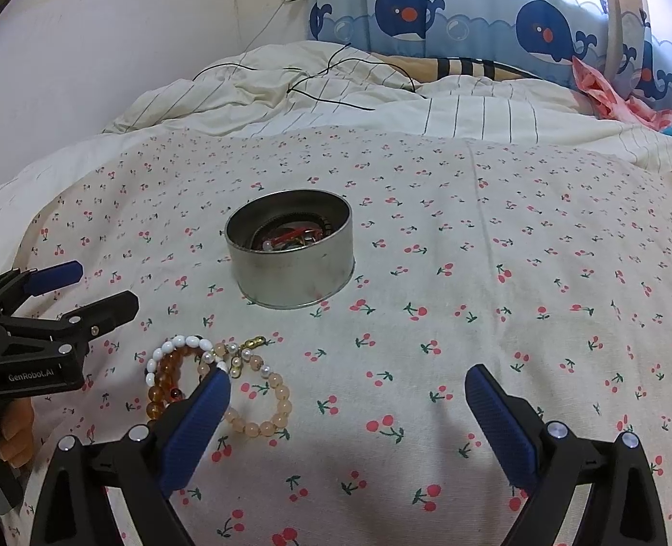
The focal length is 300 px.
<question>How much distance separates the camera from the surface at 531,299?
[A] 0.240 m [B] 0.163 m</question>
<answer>[B]</answer>
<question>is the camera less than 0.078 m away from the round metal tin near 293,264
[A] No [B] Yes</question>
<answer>[A]</answer>
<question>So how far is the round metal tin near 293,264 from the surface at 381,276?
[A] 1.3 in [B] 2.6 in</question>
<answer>[B]</answer>
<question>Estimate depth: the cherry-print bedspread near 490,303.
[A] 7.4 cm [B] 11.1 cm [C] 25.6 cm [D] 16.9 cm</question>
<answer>[D]</answer>
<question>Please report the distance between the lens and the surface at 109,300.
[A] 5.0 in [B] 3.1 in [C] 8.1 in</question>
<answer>[A]</answer>
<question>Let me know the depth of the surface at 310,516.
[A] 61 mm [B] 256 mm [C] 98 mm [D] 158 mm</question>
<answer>[C]</answer>
